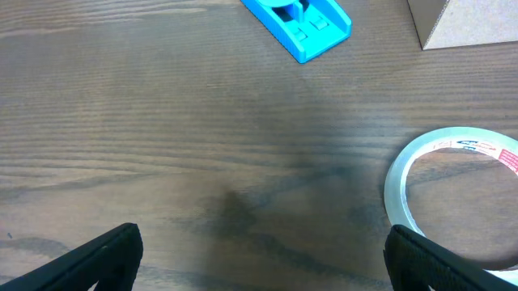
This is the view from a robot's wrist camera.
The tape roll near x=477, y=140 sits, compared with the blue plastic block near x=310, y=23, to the right in the photo.
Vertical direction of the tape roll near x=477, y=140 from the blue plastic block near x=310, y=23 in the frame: down
